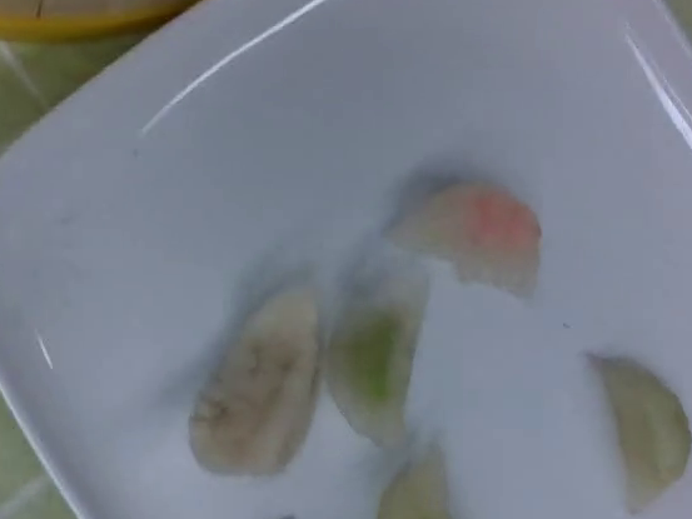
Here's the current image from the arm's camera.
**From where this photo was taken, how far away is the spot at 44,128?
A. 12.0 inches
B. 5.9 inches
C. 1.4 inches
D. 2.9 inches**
A.

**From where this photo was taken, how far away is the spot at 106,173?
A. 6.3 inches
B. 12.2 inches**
B.

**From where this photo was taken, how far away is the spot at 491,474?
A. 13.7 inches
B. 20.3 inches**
A.

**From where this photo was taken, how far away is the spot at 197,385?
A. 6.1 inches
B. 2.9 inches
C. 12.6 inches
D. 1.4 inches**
C.

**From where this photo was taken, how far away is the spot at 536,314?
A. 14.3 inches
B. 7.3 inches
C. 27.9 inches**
A.

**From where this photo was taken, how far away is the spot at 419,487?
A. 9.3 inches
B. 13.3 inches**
B.

